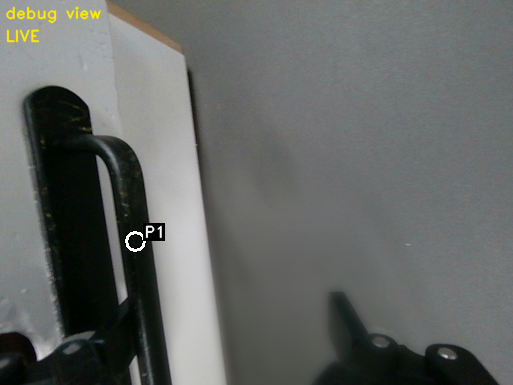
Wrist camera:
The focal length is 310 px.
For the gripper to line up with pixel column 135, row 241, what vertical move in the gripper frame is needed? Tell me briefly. Around 2.0 inches up, I think.
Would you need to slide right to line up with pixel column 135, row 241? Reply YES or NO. NO.
